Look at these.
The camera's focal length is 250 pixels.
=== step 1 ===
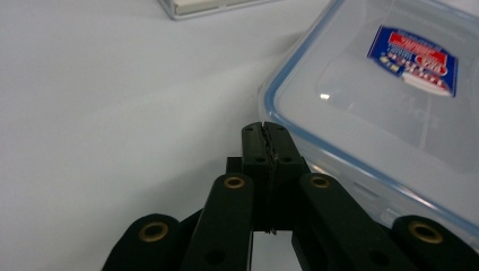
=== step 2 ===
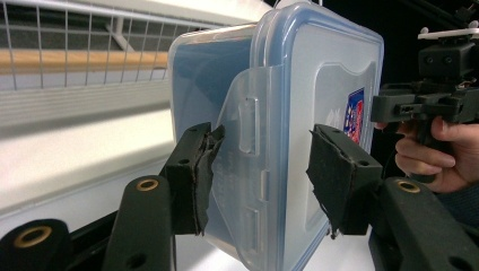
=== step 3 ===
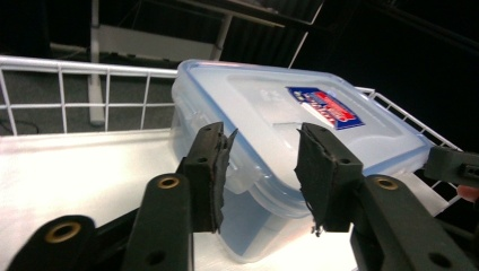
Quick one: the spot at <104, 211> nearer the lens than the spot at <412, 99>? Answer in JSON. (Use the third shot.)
{"estimate": true}
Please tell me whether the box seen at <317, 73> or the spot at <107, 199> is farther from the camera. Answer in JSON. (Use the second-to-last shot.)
{"estimate": "spot at <107, 199>"}
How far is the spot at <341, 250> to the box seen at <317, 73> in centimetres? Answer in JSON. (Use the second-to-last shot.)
{"estimate_cm": 31.2}
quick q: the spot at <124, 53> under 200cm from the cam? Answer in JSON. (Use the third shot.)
{"estimate": true}
